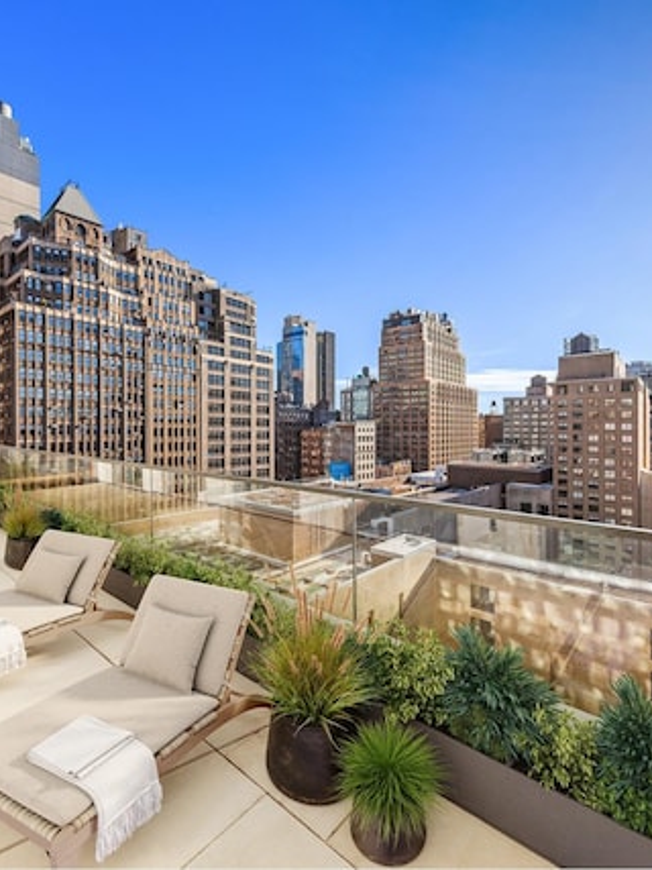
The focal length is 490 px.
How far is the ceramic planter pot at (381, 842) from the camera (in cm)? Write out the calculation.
Opposite edges: (349, 832), (426, 842)
Real size ≈ 30.6 cm
Apparent size = √((426 − 349)² + (842 − 832)²) = 78 px
Distance = focal length × real size / apparent size = 490 × 30.6 / 78 = 192.2 cm
